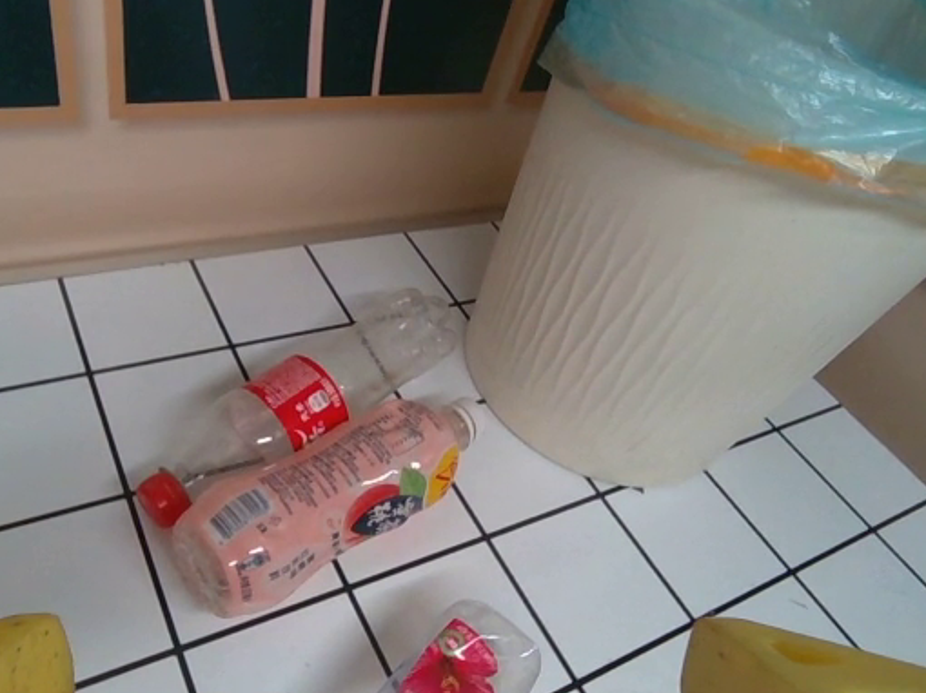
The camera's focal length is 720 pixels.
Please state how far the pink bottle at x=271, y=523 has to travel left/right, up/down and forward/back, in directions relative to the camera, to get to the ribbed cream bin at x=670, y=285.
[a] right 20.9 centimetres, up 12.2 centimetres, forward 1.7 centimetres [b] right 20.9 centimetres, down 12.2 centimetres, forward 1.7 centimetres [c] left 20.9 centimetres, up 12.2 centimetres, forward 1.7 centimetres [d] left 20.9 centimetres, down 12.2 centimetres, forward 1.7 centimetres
[a]

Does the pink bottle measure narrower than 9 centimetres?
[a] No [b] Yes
[b]

